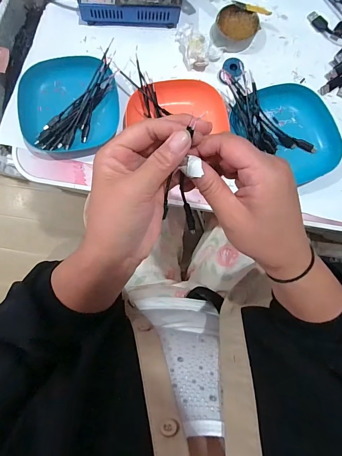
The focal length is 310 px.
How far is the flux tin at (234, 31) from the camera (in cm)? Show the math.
Edges: (244, 8), (224, 51)
Real size ≈ 7.3 cm
Size in the image = √((244 - 224)² + (51 - 8)²) = 47 px
Distance from the camera = focal length × real size / size in the image = 310 × 7.3 / 47 = 48.1 cm
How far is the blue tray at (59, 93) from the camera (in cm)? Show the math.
Edges: (17, 105), (119, 106)
Real size ≈ 14.8 cm
Size in the image = √((119 - 17)² + (106 - 105)²) = 102 px
Distance from the camera = focal length × real size / size in the image = 310 × 14.8 / 102 = 45.0 cm
